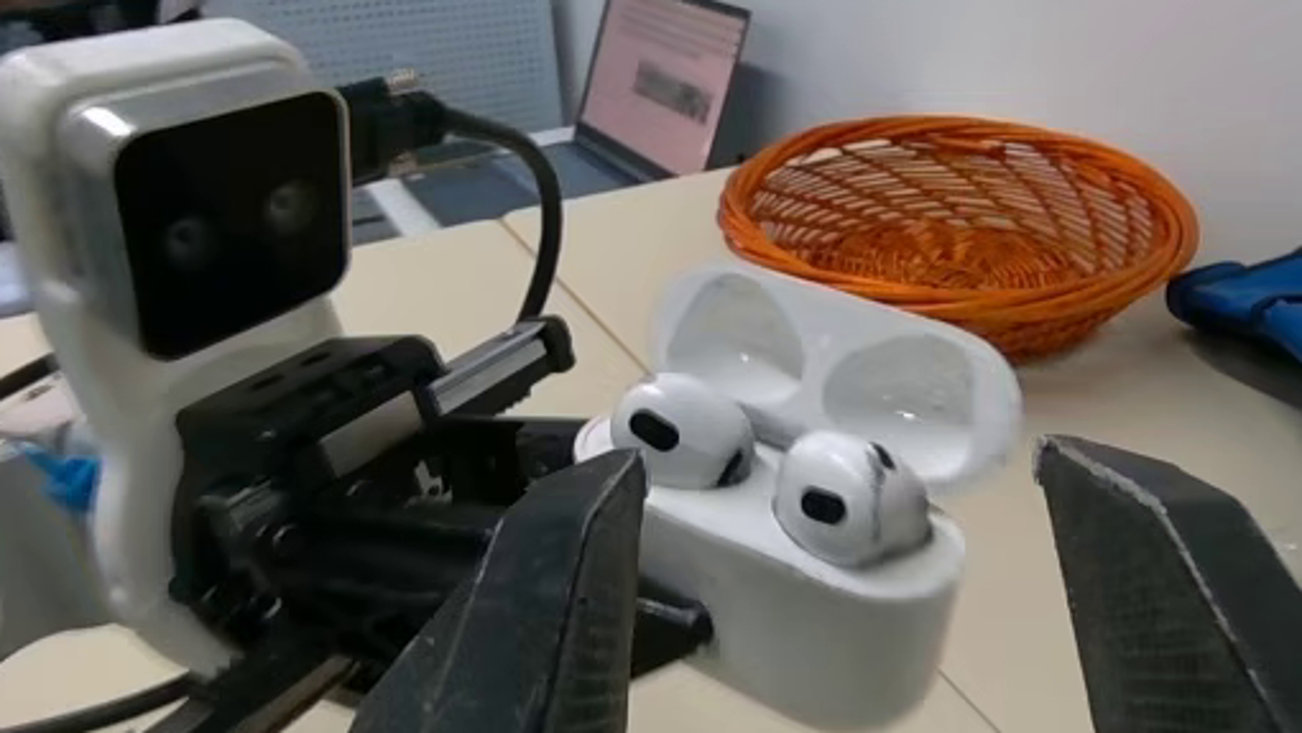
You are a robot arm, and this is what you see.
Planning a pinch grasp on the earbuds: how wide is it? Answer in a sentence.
Edge to edge, the earbuds spans 21 millimeters.
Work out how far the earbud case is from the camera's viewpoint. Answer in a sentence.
The earbud case lies at roughly 130 millimeters from the camera.
